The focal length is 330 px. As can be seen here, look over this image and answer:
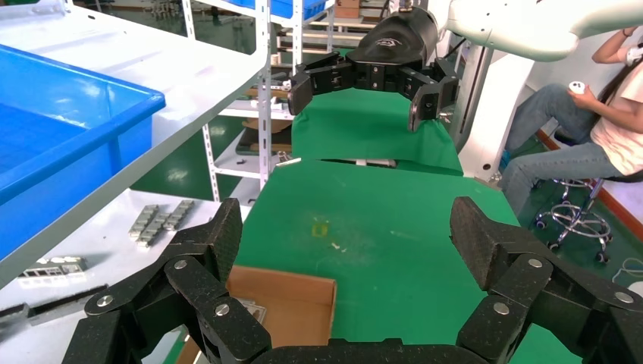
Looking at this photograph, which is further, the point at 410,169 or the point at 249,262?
the point at 410,169

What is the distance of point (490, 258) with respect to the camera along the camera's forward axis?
0.400ft

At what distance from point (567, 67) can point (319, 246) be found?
3.29 m

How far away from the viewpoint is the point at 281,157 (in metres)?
1.59

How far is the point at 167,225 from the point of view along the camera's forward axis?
2.723ft

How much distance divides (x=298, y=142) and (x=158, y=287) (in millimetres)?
1313

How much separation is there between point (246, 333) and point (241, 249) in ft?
1.87

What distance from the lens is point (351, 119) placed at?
133.1 cm

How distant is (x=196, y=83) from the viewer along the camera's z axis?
1.857 ft

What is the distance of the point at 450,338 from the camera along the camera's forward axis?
491mm

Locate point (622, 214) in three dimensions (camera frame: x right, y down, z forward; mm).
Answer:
(1970, 190, 2148)

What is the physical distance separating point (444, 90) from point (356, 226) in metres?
0.46

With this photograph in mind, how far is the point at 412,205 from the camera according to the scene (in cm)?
76.8

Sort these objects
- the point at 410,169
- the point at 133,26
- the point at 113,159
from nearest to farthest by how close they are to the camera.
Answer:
the point at 113,159, the point at 133,26, the point at 410,169

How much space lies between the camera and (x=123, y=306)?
3.60 inches

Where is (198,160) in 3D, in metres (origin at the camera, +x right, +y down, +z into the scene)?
(-0.913, -0.190, 2.426)

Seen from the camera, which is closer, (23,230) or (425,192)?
(23,230)

